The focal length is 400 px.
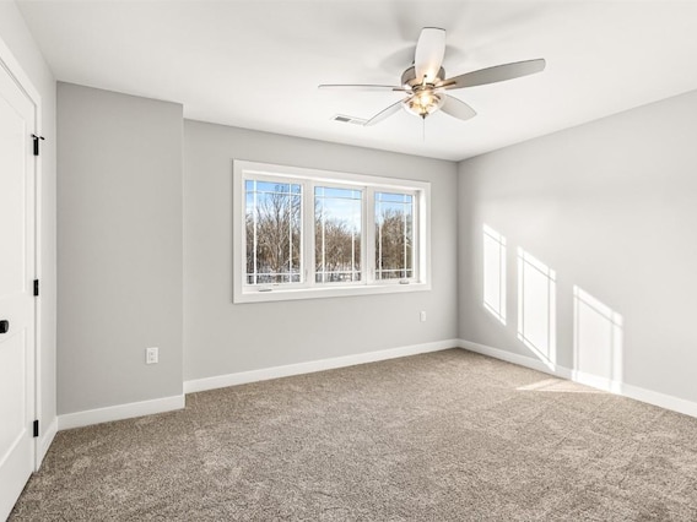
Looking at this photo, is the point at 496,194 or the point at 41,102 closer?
the point at 41,102

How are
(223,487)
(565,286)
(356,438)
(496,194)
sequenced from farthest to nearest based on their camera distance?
(496,194) > (565,286) > (356,438) > (223,487)

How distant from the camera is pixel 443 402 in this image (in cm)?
339

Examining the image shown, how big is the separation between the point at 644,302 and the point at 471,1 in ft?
9.37

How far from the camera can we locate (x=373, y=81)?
295 centimetres

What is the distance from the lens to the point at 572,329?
3938mm

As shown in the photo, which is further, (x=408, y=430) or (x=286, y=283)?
(x=286, y=283)

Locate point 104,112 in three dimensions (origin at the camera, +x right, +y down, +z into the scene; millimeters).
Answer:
(-1835, -1125, 3090)

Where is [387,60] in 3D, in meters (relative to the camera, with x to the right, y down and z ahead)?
(0.25, -1.30, 2.62)

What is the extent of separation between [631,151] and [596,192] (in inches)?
17.4

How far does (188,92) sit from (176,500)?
108 inches

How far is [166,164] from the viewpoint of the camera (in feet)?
10.8

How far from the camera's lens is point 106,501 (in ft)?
6.79

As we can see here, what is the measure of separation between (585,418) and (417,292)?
7.79ft

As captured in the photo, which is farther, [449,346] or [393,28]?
[449,346]

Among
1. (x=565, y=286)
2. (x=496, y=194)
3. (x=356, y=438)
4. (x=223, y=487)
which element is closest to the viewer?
(x=223, y=487)

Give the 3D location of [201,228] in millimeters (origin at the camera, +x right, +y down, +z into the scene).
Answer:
(-1352, -300, 3765)

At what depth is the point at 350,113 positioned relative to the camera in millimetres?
3571

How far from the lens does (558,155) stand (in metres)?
4.05

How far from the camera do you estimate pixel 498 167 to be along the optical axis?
4743 millimetres

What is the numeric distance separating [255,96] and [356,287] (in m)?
2.34

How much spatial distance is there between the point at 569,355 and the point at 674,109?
2329mm

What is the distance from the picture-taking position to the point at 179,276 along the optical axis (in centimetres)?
335
